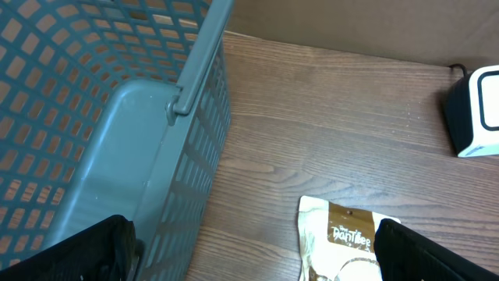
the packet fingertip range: 315mm
